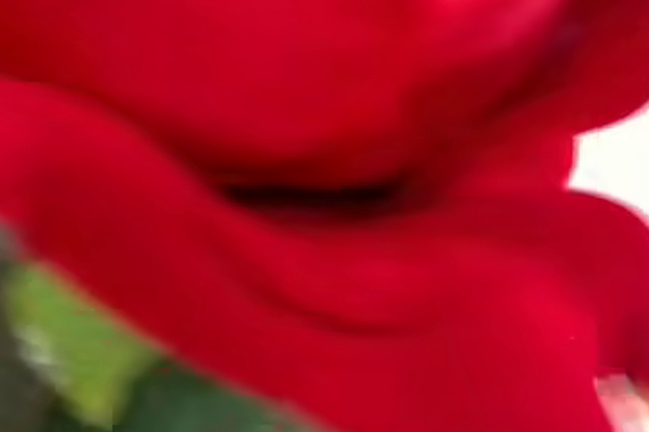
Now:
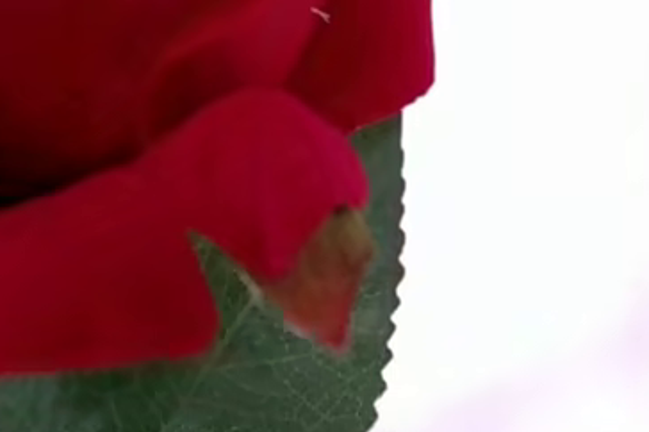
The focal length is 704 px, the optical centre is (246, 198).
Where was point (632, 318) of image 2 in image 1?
out of view
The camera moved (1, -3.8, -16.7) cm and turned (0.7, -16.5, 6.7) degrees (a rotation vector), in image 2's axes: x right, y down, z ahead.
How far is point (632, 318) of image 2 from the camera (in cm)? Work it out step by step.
Same point in image 1: out of view, so can't triangulate
Estimated depth ~ 22.7 cm
